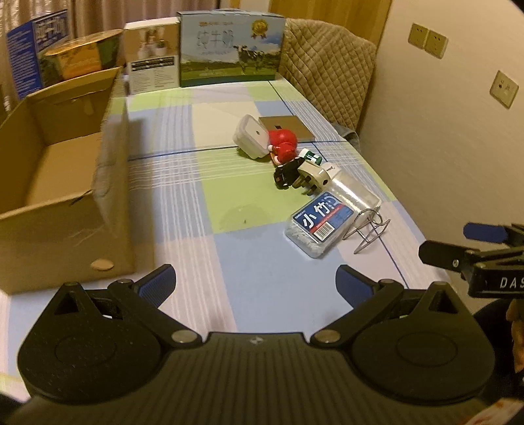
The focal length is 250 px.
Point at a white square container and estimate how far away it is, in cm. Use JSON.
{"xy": [252, 136], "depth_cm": 37.6}
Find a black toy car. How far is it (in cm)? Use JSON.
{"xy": [287, 172], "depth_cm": 35.2}
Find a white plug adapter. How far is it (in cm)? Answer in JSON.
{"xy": [311, 175], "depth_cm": 32.9}
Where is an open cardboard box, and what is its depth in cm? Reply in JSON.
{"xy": [62, 183], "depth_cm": 30.9}
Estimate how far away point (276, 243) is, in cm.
29.5
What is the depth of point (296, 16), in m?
0.619
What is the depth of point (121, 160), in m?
0.293
